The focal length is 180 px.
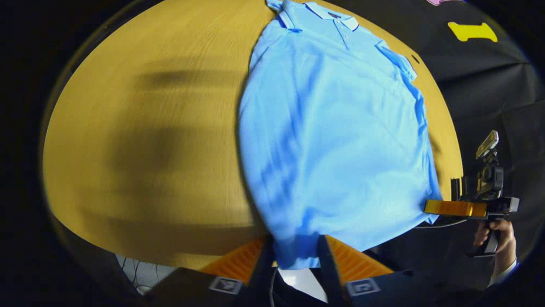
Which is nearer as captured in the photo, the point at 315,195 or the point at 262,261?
the point at 262,261

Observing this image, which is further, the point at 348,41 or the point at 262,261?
the point at 348,41

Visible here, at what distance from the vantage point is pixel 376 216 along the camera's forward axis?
0.542 feet

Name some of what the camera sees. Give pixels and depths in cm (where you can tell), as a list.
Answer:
- wooden table (143, 125)
- light blue polo shirt (332, 125): 17.5 cm
- black cloth wall (495, 99)

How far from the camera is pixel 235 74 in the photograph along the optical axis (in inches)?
6.54

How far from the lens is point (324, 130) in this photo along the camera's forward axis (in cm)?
17.0

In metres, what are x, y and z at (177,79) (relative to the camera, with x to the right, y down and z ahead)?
(-0.102, -0.088, 0.146)

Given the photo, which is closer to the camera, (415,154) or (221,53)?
(221,53)

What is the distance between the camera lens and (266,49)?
18.0cm

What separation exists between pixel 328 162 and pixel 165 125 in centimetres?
16.0

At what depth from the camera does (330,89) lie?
0.19 metres

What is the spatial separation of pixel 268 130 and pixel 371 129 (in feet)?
0.44

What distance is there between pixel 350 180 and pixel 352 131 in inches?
2.51

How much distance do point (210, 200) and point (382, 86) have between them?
0.31m

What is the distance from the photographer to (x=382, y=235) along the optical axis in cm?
16.3

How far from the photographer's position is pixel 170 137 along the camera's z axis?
0.438ft

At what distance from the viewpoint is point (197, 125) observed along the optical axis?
0.14 meters

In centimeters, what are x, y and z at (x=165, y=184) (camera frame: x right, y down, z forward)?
(-9.1, 2.8, 12.3)
